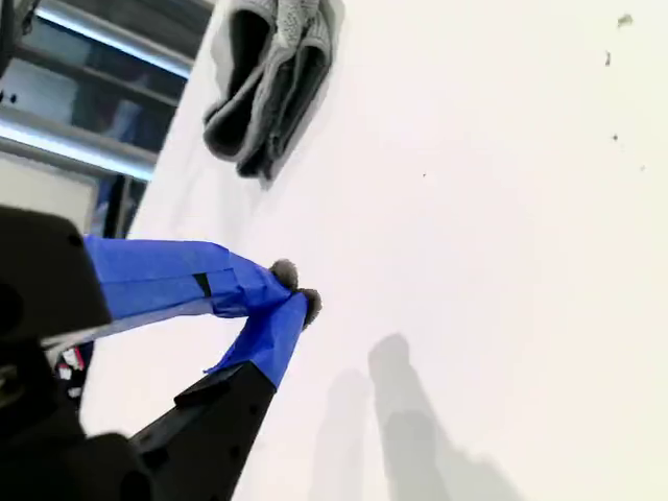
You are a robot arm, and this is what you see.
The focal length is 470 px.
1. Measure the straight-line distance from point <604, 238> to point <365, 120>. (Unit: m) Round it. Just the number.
0.11
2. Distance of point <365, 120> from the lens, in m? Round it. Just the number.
0.18
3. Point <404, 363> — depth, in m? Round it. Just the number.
0.13
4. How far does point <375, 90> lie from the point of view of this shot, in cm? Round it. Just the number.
18
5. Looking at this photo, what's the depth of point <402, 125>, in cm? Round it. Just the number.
16
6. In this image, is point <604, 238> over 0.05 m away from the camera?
yes
